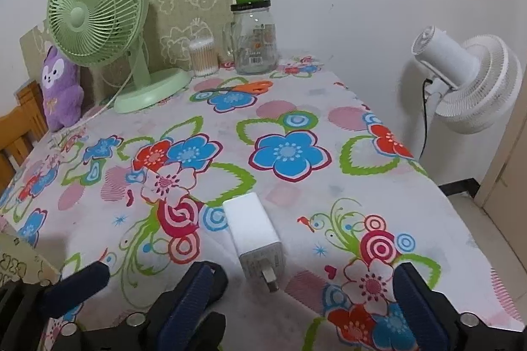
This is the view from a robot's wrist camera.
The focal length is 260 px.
When handing tools across in bottom-to-top image order, which of the white fan or the white charger plug passes over first?
A: the white fan
B: the white charger plug
B
If depth keying removed only the more distant of the white fan and the white charger plug, would the white charger plug stay in the picture?
A: yes
B: no
A
To move the white fan farther from the middle of the picture, which way would it have to go, left or right?
A: left
B: right
B
If the camera's far clipping plane were pulled steadily inward, which of the white fan or the white charger plug would get clipped first?
A: the white fan
B: the white charger plug
A
If arms enter from the left and right edges of the photo and the nearer arm always does the grasp, should the right arm take the white fan?
A: no
B: yes
B
Which of the white charger plug or the white fan leaves more empty space between itself and the bottom of the image?
A: the white fan
B: the white charger plug
A
